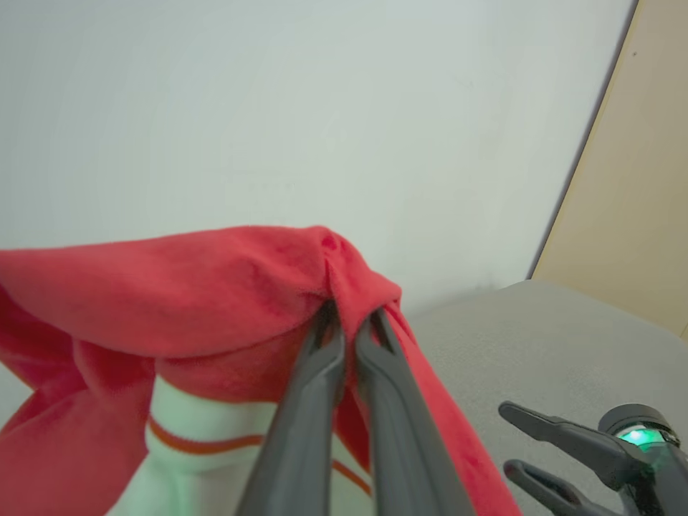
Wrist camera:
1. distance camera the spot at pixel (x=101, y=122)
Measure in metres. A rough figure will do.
0.38
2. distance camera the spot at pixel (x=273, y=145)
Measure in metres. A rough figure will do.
0.53
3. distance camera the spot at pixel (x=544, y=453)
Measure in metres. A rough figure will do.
0.45
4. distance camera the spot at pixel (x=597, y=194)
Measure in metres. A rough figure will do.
1.28
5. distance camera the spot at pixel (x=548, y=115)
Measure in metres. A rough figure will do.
1.15
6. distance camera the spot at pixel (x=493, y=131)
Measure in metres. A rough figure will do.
0.94
